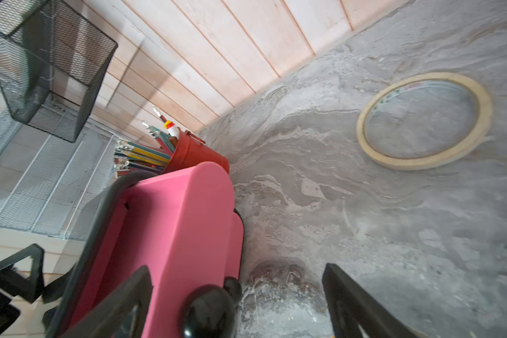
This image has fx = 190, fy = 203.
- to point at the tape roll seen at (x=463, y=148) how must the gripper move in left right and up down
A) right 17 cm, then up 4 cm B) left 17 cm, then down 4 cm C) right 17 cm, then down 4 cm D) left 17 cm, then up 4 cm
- A) right 17 cm, then up 4 cm
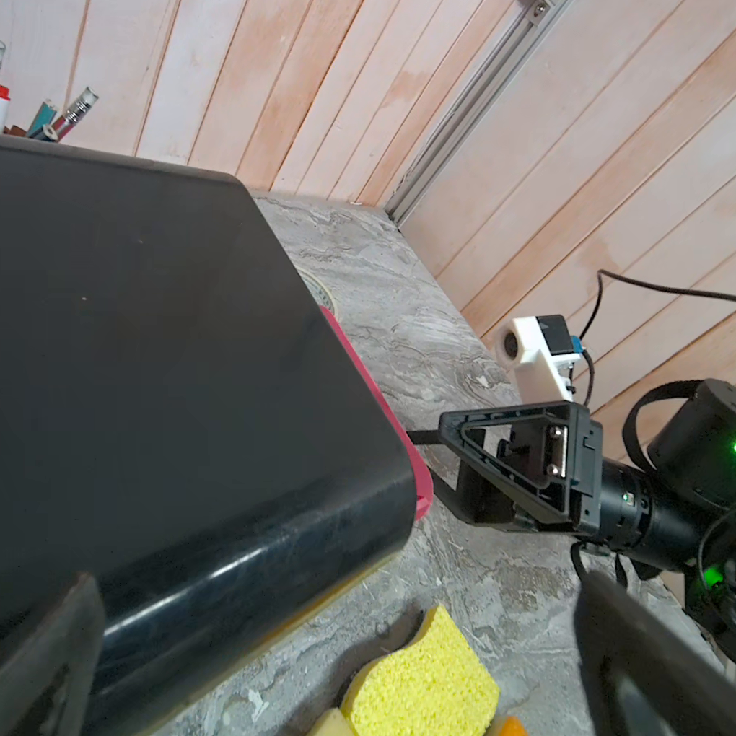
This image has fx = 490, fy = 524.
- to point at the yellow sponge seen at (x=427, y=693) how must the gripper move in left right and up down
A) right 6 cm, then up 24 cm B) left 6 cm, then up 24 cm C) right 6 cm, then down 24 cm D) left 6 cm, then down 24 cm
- C) right 6 cm, then down 24 cm
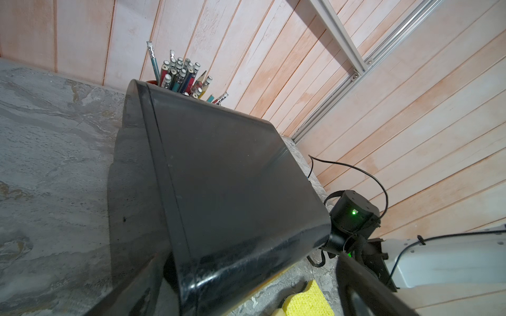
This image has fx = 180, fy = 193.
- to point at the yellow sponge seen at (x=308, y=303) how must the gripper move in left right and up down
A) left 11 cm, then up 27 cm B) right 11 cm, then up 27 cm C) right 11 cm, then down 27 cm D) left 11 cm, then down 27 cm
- C) right 11 cm, then down 27 cm
